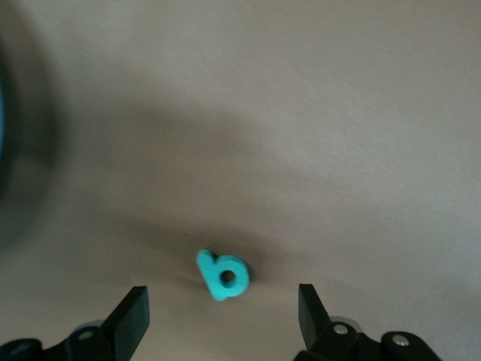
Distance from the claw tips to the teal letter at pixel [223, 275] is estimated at 1.7cm.
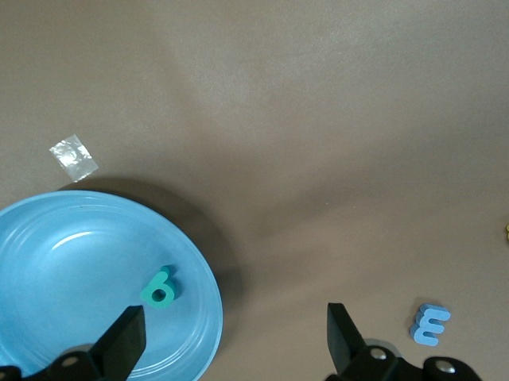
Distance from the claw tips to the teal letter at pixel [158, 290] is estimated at 11.4cm.
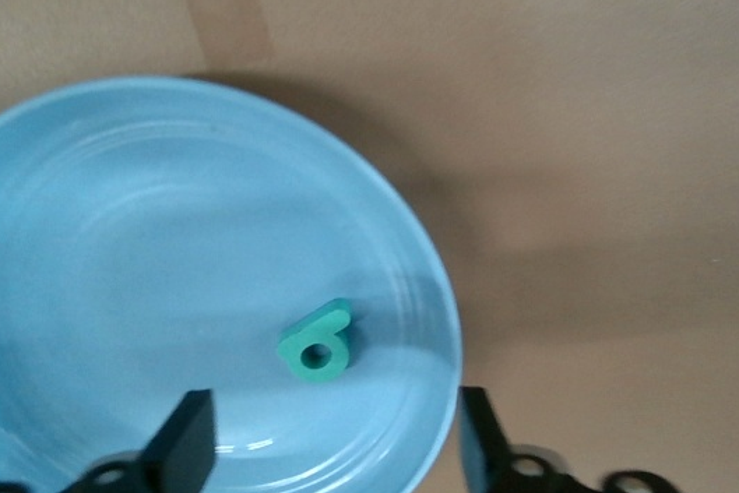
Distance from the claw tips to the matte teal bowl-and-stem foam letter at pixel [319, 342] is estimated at 4.0cm.
